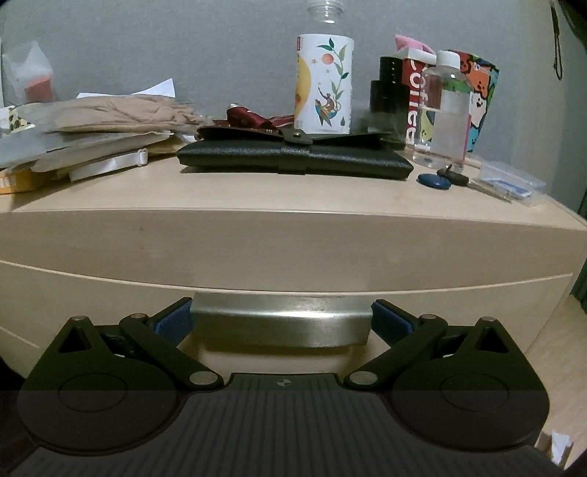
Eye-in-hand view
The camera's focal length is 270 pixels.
How far away does the black wallet at column 293, row 159 sit from the point where this was shot?
(1) 6.8 in
(2) 1.7 in
(3) 3.4 in
-> 1
I'd like to know which is nearer the camera: the upright printed bottle at column 325, row 83 or the pale wooden drawer at column 278, row 293.
(1) the pale wooden drawer
(2) the upright printed bottle
-> 1
Distance of the spot at pixel column 396, row 13 from the lens?
(1) 9.1 in
(2) 14.1 in
-> 2
Depth of the spot at pixel column 389, row 127 from the viewer?
(1) 6.9 in
(2) 11.7 in
-> 2
How far does the spot at pixel column 314, row 48 lie from the point of view of this shot?
(1) 18.8 in
(2) 8.7 in
-> 2
Tell me how far into the scene the spot at pixel column 286, row 156 sits, measured from the camera.
(1) 24.3 in
(2) 12.8 in
(3) 6.7 in
-> 3
